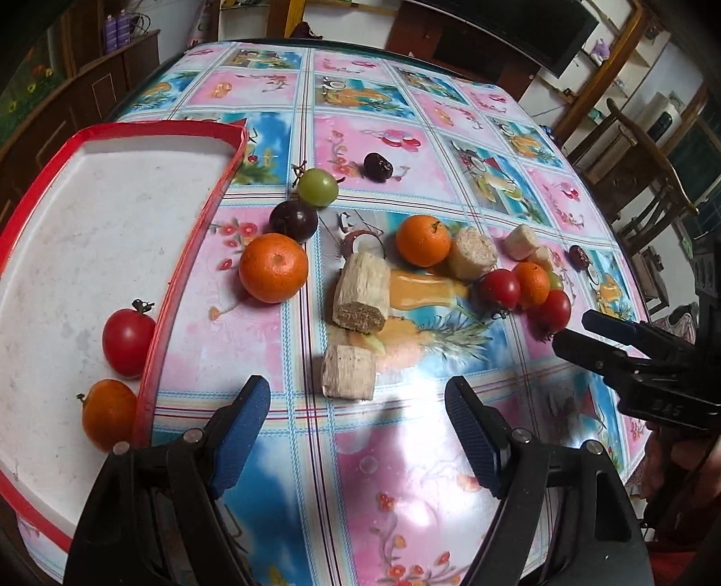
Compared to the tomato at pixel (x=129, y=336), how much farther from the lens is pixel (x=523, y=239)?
~10.0 cm
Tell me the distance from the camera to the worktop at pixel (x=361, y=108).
~26.2 cm
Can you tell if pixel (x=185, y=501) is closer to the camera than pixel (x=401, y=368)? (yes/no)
Yes
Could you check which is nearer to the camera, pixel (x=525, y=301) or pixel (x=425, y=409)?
Pixel (x=425, y=409)
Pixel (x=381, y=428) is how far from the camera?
~13.3 cm
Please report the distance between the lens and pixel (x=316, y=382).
~13.6 cm
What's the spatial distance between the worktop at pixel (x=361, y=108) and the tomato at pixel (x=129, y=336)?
~31.1 cm
